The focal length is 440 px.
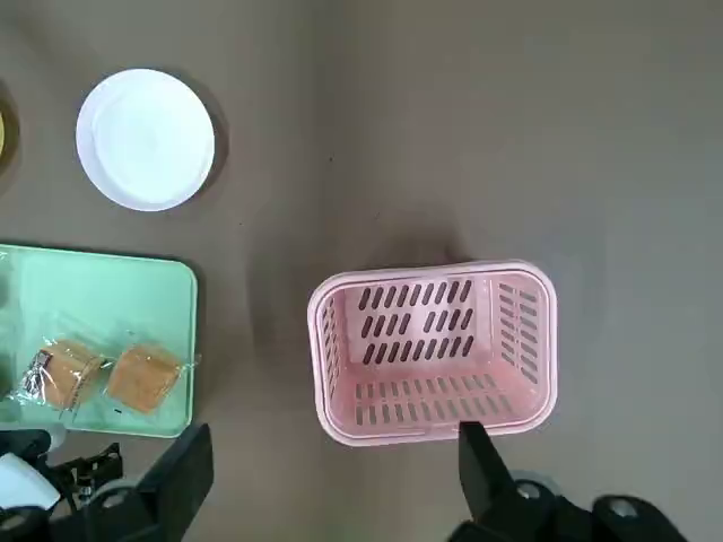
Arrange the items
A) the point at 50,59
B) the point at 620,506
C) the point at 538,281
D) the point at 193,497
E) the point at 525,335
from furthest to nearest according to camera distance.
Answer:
the point at 50,59
the point at 525,335
the point at 538,281
the point at 193,497
the point at 620,506

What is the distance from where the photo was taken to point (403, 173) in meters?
0.608

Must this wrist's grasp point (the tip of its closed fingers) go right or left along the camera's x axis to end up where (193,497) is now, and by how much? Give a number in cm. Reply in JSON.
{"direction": "left", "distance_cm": 4.1}

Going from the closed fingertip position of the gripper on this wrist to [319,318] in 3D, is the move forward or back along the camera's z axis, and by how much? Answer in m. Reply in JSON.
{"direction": "forward", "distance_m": 0.331}

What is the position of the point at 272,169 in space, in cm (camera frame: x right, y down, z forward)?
(-12.5, -14.3, 60.5)

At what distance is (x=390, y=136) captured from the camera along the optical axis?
23.63 inches

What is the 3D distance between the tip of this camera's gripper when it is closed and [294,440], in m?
0.551

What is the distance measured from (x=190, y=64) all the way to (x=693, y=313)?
79.8cm

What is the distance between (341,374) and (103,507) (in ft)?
1.704

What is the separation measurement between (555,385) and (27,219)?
731 mm

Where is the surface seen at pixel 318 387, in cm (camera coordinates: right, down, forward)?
(-5.1, 13.1, 49.7)

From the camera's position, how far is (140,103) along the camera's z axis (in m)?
0.586

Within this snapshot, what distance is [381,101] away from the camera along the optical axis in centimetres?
59.4

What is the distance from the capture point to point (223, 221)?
614 millimetres

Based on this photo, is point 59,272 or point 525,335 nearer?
point 525,335

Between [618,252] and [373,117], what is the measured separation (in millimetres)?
400

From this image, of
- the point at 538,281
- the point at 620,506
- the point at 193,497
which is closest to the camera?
the point at 620,506

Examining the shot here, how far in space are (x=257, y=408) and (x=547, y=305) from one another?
0.433m

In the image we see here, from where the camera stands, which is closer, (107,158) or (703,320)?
(107,158)

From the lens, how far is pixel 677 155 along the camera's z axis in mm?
608

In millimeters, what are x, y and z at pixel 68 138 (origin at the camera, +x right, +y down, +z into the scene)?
(-404, -185, 595)

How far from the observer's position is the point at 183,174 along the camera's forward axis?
0.599 meters

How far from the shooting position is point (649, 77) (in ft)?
1.947

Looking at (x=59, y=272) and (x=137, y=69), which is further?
(x=59, y=272)

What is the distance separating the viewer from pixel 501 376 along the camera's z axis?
1.973 feet

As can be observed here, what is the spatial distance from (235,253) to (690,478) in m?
0.775

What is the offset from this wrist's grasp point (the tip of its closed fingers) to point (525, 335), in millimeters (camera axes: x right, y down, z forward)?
(212, 24, 388)
